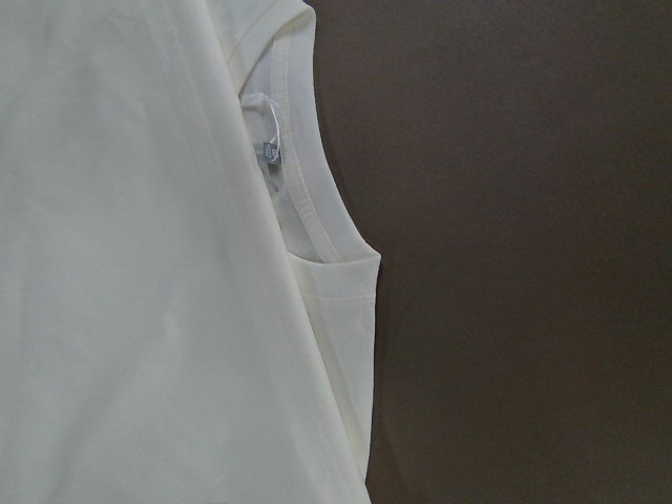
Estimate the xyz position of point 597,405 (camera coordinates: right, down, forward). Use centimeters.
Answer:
(13.2, 7.9, 24.5)

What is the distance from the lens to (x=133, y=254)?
0.33 metres

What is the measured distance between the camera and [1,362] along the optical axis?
359 mm

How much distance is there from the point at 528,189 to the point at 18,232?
0.36 metres

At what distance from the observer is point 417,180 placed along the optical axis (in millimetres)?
283

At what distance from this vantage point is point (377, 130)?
29.3cm

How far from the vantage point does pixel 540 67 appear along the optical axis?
271 mm

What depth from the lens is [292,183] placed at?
304mm

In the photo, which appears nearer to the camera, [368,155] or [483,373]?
[483,373]

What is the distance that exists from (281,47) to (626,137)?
210mm

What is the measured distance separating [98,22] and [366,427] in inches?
13.73

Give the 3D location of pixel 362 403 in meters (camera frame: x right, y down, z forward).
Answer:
(0.015, 0.088, 0.279)

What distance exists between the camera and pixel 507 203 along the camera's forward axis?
0.879 ft

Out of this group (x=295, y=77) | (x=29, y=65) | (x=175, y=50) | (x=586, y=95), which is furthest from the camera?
(x=29, y=65)

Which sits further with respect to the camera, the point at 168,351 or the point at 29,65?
the point at 29,65

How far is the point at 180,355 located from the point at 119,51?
0.23 metres

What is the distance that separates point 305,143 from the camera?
0.30 metres

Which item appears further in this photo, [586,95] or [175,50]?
[175,50]

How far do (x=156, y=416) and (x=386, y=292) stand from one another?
0.17 meters

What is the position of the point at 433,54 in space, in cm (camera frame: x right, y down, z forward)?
(5.7, -11.7, 28.8)

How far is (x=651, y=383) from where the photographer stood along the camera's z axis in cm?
23.9

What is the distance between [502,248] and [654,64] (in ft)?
0.41

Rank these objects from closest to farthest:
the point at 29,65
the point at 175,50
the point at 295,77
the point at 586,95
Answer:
the point at 586,95, the point at 295,77, the point at 175,50, the point at 29,65
